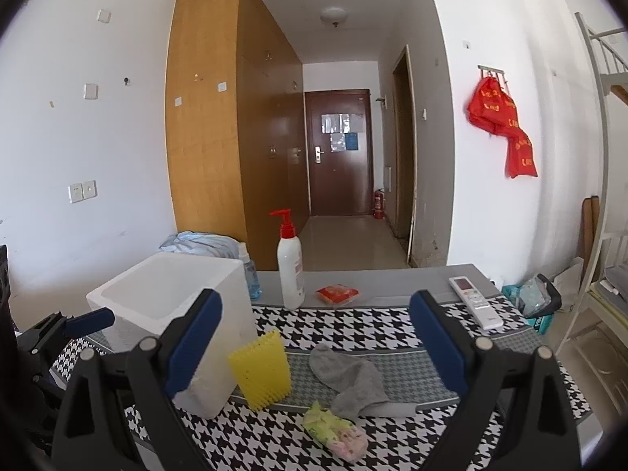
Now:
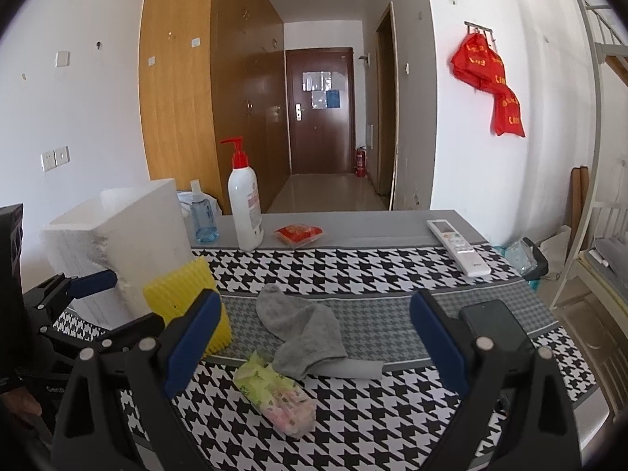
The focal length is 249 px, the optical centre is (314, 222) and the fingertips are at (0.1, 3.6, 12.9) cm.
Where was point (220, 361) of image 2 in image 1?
[282, 408]
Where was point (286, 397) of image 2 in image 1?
[346, 434]
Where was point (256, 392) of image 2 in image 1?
[323, 432]
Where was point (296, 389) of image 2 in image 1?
[352, 427]
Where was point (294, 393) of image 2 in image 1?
[351, 431]
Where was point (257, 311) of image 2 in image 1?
[310, 366]
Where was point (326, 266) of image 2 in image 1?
[364, 324]
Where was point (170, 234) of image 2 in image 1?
[242, 312]
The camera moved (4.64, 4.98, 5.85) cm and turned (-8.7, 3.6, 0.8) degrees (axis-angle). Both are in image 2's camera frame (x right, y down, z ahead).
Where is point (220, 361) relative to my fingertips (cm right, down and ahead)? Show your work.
Same point in image 1: (282, 408)
Lens distortion: too large to triangulate
Depth ≈ 22.4 cm
Right of the camera ≈ -10.3 cm
Down from the camera ≈ 15.1 cm
From the fingertips = (right, down, depth) - fingertips = (-10.3, 15.1, 22.4) - (0.1, 3.6, 12.9) = (-10.4, 11.5, 9.5) cm
If I closed now, would that point be between the fingertips? no
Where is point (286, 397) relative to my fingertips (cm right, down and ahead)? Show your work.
Same point in image 1: (346, 434)
Lens distortion: too large to triangulate
Depth ≈ 16.6 cm
Right of the camera ≈ -2.3 cm
Down from the camera ≈ 14.4 cm
From the fingertips = (right, down, depth) - fingertips = (-2.3, 14.4, 16.6) - (0.1, 3.6, 12.9) = (-2.4, 10.8, 3.7) cm
If I closed now, would that point be between the fingertips? no
